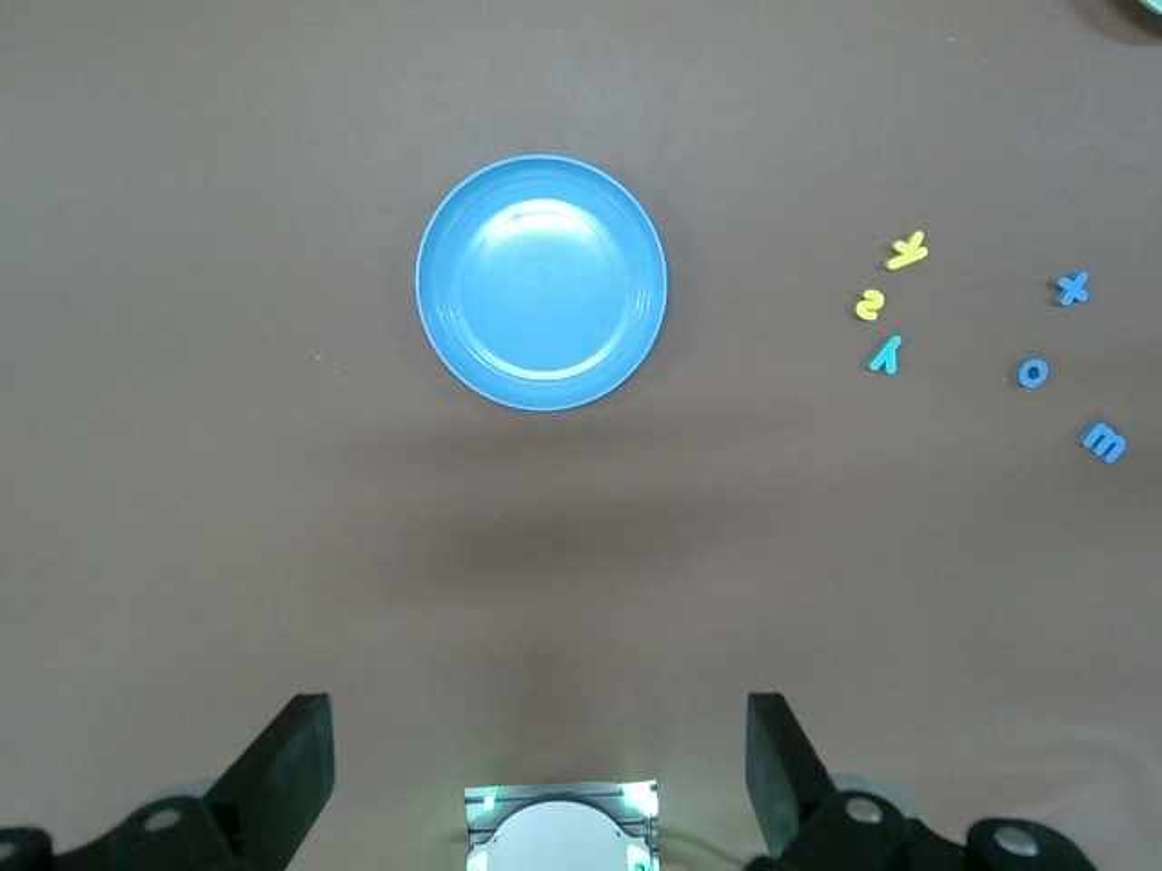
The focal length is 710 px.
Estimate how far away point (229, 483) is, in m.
0.614
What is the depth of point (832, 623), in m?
0.665
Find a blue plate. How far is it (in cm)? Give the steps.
Location: (541, 262)
Endpoints: (451, 192), (631, 372)
Apparent span = sqrt((631 - 451)^2 + (372 - 192)^2) = 255 px
Actual span: about 19.8 cm
Distance = focal length * actual span / apparent span = 710 * 19.8 / 255 = 55.1 cm
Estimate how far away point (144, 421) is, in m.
0.598
